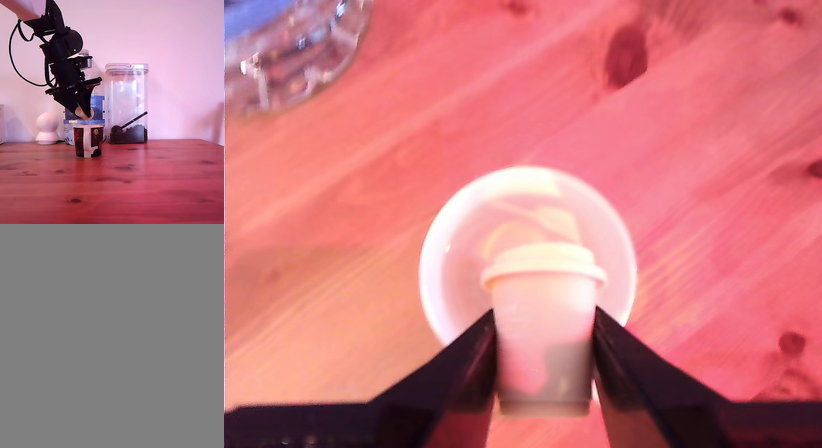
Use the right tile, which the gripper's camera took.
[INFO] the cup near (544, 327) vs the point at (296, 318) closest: the cup near (544, 327)
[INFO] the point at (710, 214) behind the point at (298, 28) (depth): 51 mm
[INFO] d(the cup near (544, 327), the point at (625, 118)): 166 mm
